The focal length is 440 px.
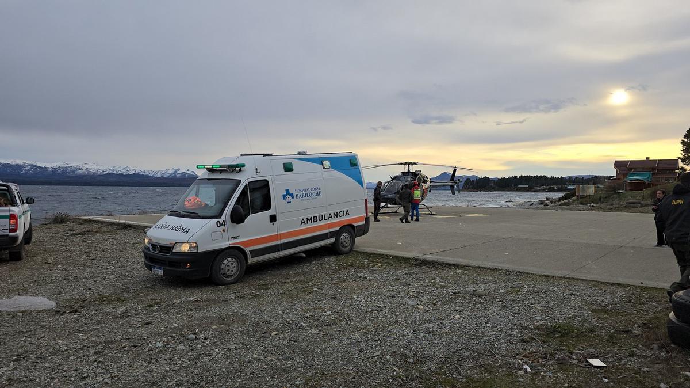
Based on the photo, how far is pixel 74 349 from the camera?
473 cm

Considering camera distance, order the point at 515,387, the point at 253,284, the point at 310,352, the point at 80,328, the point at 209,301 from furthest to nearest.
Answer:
1. the point at 253,284
2. the point at 209,301
3. the point at 80,328
4. the point at 310,352
5. the point at 515,387

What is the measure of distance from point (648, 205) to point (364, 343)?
1355 inches

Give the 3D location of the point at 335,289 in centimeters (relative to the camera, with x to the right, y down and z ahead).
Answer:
(-16, 157, 721)

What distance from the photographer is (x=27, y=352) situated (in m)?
4.66

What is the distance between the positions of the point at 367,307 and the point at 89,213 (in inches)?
1603

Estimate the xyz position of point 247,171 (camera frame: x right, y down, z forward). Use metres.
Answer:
(-1.86, -0.43, 8.34)

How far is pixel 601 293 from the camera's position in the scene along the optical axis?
6629 millimetres

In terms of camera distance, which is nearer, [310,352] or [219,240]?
[310,352]

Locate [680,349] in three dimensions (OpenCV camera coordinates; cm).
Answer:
(331, 154, 432)

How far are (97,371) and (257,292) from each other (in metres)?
3.10

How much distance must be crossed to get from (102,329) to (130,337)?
23.3 inches

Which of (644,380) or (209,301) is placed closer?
(644,380)

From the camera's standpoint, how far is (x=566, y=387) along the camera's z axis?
3.68 meters

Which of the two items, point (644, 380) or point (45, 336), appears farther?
point (45, 336)

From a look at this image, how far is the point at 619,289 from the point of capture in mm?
6863

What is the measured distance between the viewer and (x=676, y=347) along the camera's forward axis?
438cm

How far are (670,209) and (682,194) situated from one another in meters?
0.24

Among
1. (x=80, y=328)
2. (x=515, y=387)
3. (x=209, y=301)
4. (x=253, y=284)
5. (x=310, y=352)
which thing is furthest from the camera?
(x=253, y=284)

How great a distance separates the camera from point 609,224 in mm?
17406

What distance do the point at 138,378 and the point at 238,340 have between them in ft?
3.77

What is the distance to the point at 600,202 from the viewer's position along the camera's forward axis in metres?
38.8

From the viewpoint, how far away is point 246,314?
5926mm
